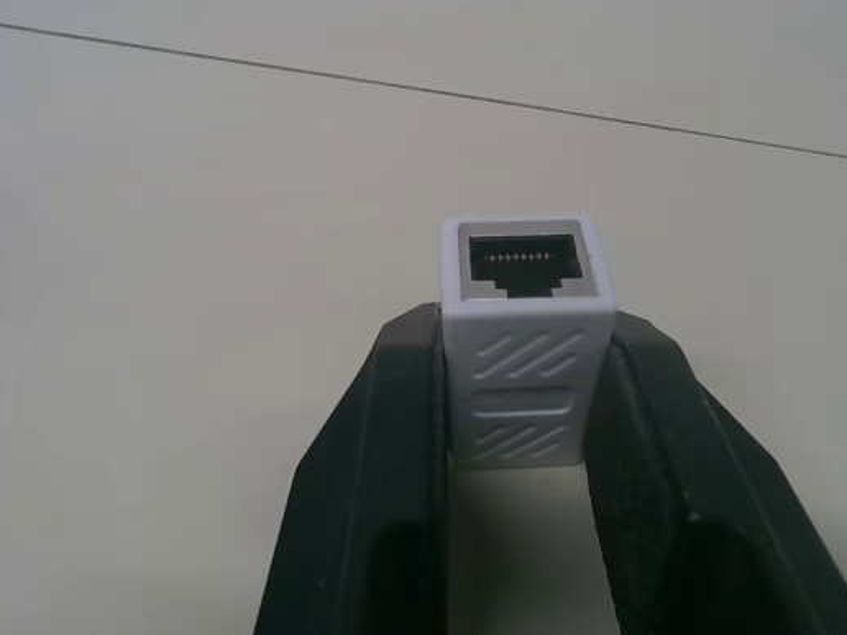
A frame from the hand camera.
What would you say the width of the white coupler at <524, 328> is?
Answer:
20 millimetres.
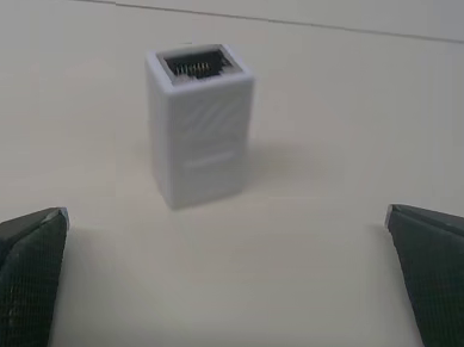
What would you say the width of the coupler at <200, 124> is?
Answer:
24 millimetres.
